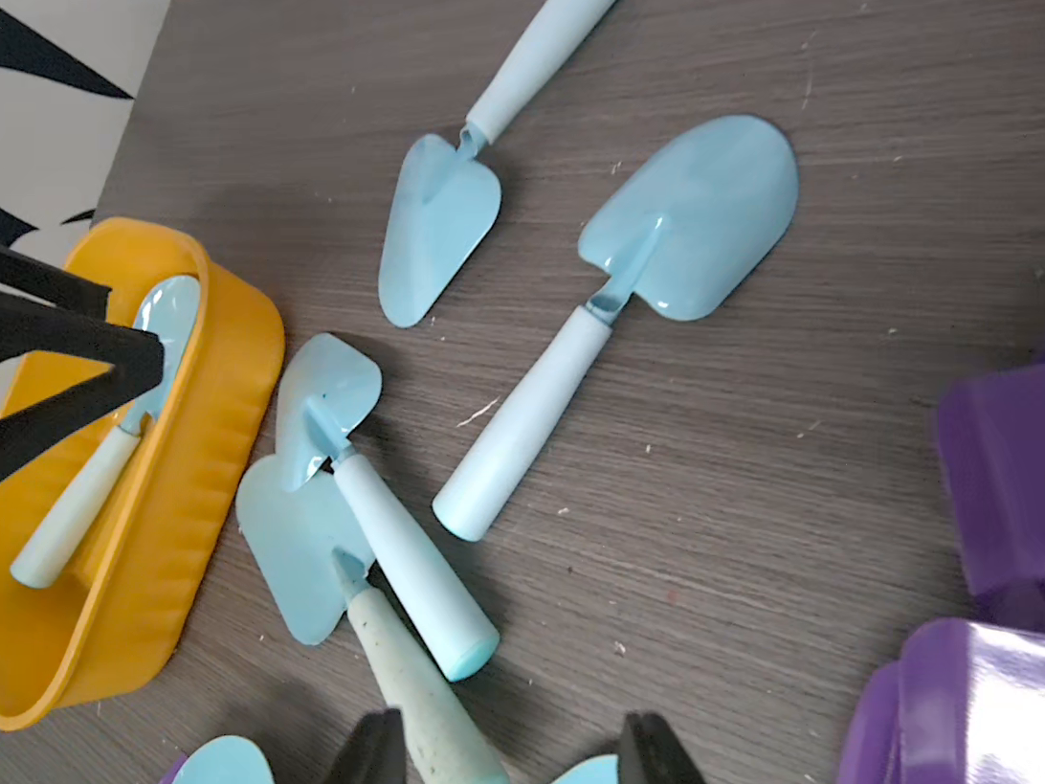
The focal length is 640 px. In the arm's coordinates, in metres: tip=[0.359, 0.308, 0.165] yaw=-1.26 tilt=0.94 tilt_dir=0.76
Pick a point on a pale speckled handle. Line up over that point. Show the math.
Pale speckled handle: at (432, 723)
Spot straight below the gripper: (752, 684)
Offset right in the picture ≈ -0.107 m
Offset up in the picture ≈ -0.015 m
Picture right, in the arm's axes = (cos(yaw), sin(yaw)) = (cos(-1.26), sin(-1.26)) = (0.306, -0.952)
Picture up, in the arm's axes = (-sin(yaw), cos(yaw)) = (0.952, 0.306)
Move = offset right · picture right + offset up · picture up = -0.107 · (0.306, -0.952) + (-0.015) · (0.952, 0.306) = (-0.047, 0.097) m
Goal = tip + move = (0.359, 0.308) + (-0.047, 0.097) = (0.312, 0.405) m
Length of the move = √((-0.047)² + 0.097²) = 0.108 m
Already lined up (within 0.02 m)? 0.108 ≥ 0.02, so no
